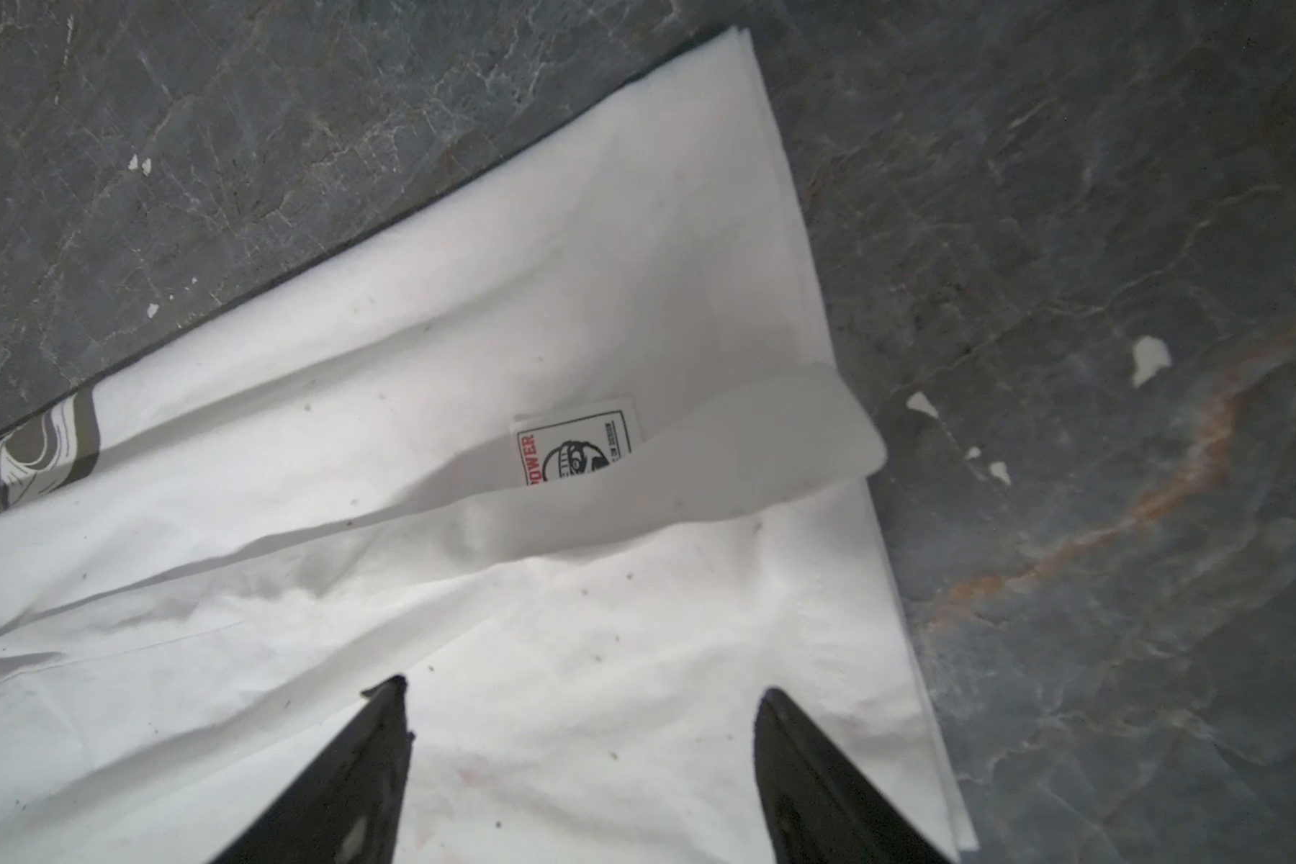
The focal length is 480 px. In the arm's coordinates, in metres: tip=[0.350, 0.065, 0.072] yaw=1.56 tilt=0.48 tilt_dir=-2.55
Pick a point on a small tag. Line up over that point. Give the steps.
Small tag: pixel (572, 445)
Where the gripper would land: (635, 591)
Error right in the image ~ -0.019 m
Error up in the image ~ 0.042 m
Image right, in the arm's axes = (cos(yaw), sin(yaw)) = (cos(1.56), sin(1.56)) = (0.011, 1.000)
Image up, in the arm's axes = (-sin(yaw), cos(yaw)) = (-1.000, 0.011)
Move = error right * image right + error up * image up = -0.019 * (0.011, 1.000) + 0.042 * (-1.000, 0.011) = (-0.042, -0.019) m
Goal = tip + move = (0.350, 0.065) + (-0.042, -0.019) = (0.308, 0.046) m
Distance to move = sqrt((-0.042)**2 + (-0.019)**2) = 0.046 m
Lined up to begin with (within 0.02 m)? 0.046 >= 0.02, so no
